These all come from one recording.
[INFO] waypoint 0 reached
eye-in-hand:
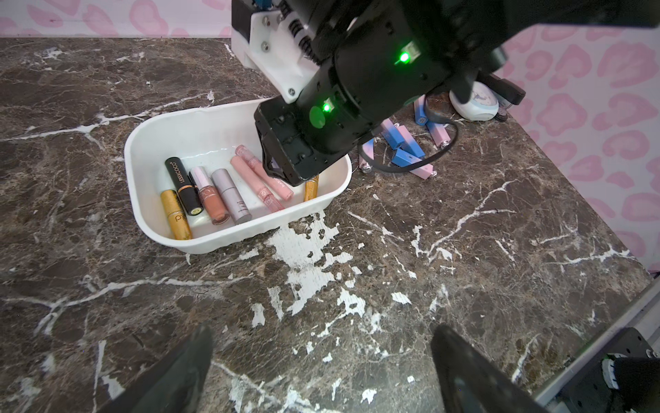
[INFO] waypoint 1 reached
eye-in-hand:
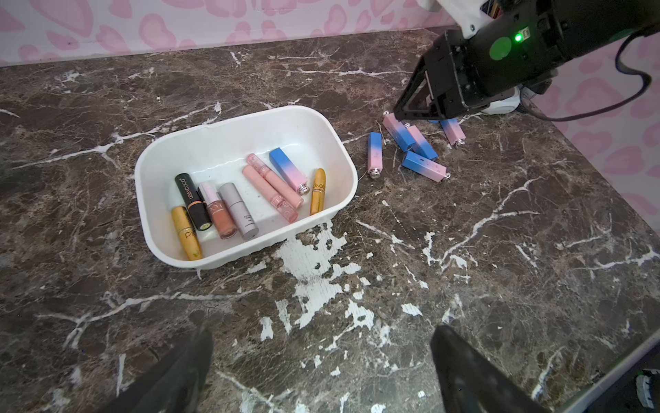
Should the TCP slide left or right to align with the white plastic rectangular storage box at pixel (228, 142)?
Left
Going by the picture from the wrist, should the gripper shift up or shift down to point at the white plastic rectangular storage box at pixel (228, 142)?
Up
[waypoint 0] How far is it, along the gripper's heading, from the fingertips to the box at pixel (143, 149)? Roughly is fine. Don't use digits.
Two hundred seven millimetres
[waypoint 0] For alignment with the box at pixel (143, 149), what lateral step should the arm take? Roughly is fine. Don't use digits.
Left two hundred eleven millimetres
